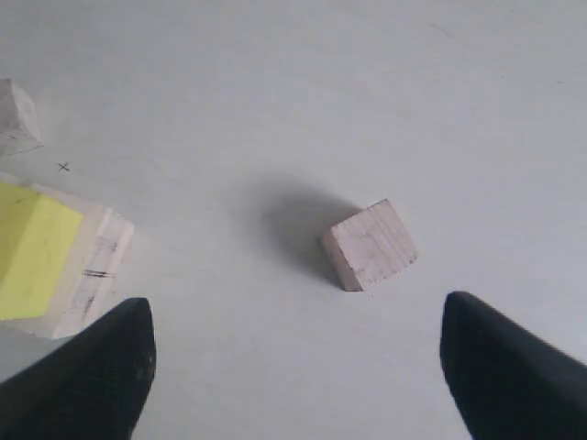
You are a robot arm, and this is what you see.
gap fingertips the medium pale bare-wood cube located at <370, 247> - 204 millimeters
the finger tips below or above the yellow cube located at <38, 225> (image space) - below
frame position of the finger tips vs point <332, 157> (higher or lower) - lower
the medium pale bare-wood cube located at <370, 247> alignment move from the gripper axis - right: 55 millimeters, down: 67 millimeters
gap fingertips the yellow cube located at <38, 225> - 154 millimeters
